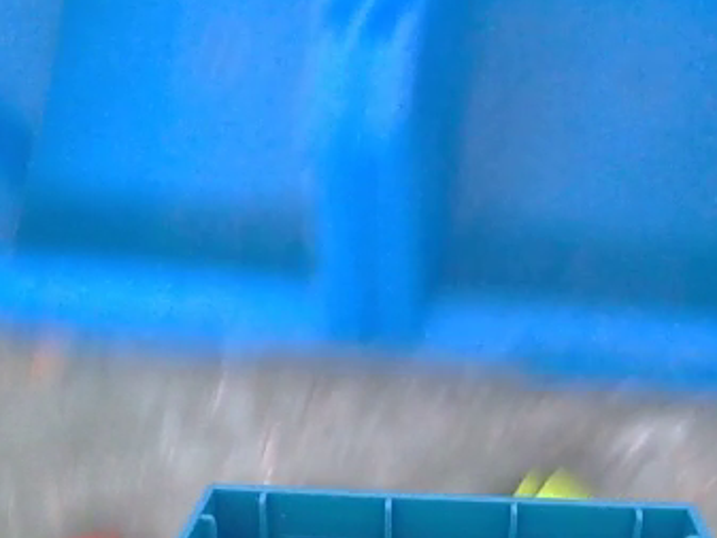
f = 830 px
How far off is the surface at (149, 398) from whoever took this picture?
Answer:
About 29.0 centimetres from the camera.
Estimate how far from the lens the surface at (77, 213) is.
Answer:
About 31.0 centimetres from the camera.
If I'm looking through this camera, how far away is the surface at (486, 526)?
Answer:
9.7 centimetres, roughly.
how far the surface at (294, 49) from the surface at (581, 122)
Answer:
I get 10.8 centimetres.
